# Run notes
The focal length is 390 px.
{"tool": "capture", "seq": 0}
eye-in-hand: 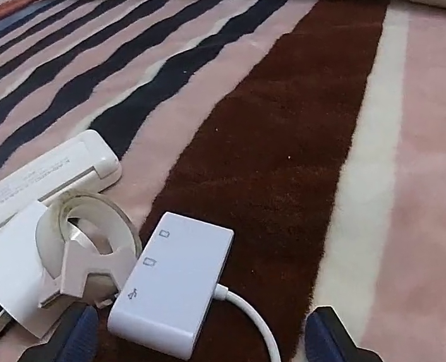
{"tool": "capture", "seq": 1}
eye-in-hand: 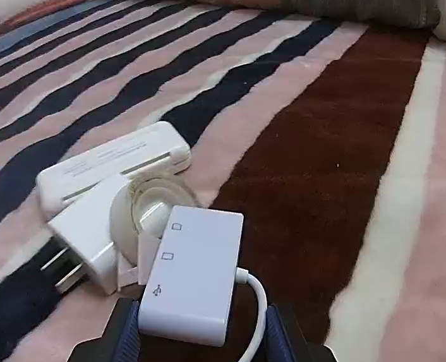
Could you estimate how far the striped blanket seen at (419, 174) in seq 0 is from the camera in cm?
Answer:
Around 15.6 centimetres
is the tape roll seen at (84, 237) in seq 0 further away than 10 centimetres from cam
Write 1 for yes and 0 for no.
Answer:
1
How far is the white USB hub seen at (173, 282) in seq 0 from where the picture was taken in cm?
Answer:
Around 11.8 centimetres
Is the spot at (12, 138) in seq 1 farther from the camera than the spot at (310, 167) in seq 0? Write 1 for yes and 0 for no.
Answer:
1
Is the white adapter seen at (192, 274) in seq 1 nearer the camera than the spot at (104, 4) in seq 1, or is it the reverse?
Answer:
The white adapter seen at (192, 274) in seq 1
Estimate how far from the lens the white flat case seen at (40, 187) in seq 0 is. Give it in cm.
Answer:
Around 16.6 centimetres
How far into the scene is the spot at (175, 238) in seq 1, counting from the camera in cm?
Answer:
Around 13.3 centimetres
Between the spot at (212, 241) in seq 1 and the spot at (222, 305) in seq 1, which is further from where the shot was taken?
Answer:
The spot at (212, 241) in seq 1
